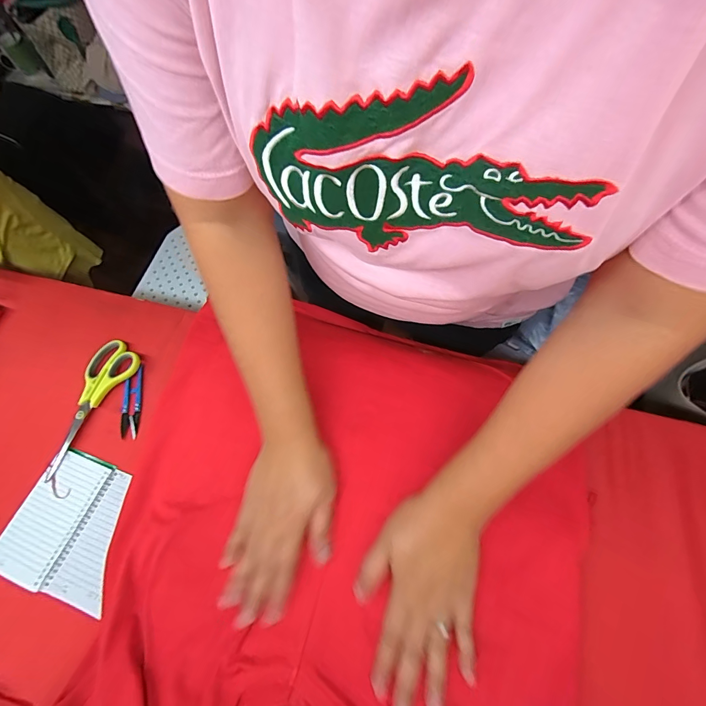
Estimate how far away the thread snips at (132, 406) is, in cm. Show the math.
Endpoints: (139, 365), (133, 439)
Real size ≈ 9.9 cm
Apparent size = sqrt((139 - 133)^2 + (439 - 365)^2) = 74 px
Focal length ≈ 360 px
Distance from the camera = focal length * real size / apparent size = 360 * 9.9 / 74 = 48.2 cm
